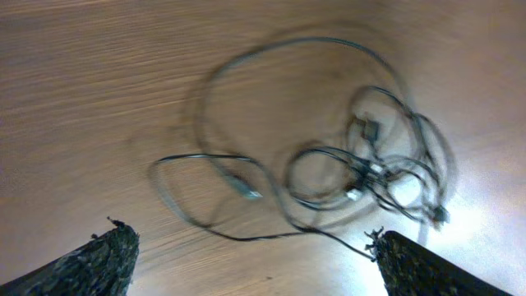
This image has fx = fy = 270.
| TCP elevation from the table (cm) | 20.1 |
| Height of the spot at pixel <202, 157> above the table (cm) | 0.0 |
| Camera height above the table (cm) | 28.8 |
